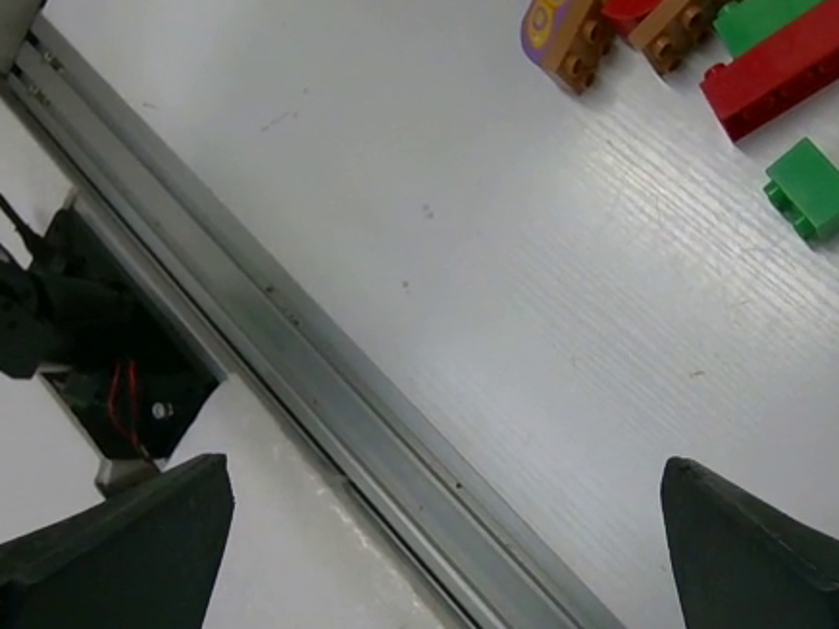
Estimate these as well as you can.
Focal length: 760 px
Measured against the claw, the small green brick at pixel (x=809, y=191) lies right.
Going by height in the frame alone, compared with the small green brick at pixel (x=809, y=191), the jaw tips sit lower.
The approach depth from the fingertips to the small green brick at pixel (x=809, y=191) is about 15.6 centimeters.
